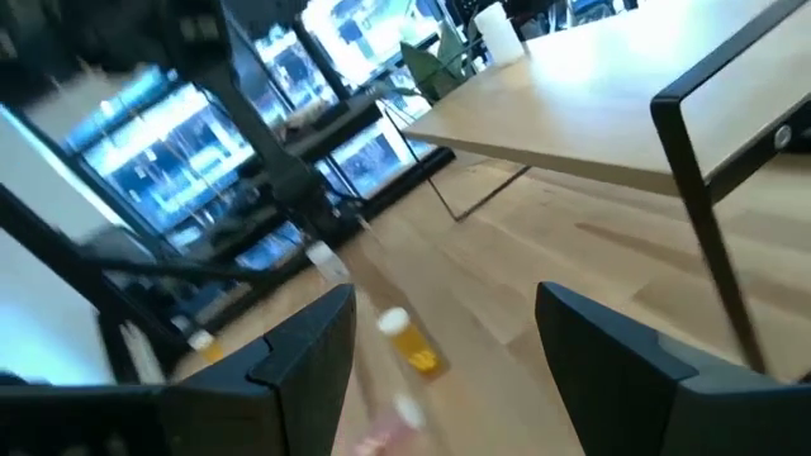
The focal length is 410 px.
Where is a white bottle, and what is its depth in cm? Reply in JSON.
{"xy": [502, 42], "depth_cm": 44.7}
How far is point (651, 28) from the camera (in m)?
0.29
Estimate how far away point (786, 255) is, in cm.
26.4
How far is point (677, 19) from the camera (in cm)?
28.0
